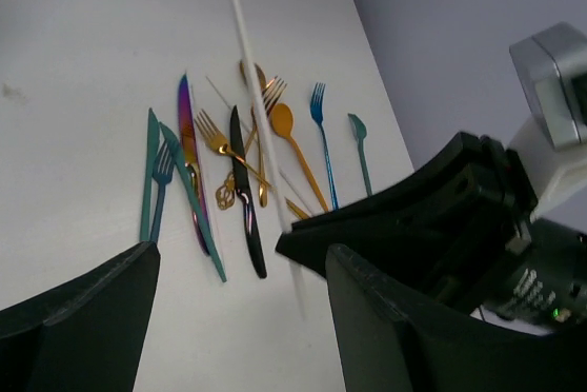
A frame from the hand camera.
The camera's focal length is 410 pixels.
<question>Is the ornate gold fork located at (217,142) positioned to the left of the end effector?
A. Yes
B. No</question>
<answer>A. Yes</answer>
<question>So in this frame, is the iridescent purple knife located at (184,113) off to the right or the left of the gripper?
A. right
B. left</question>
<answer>B. left</answer>
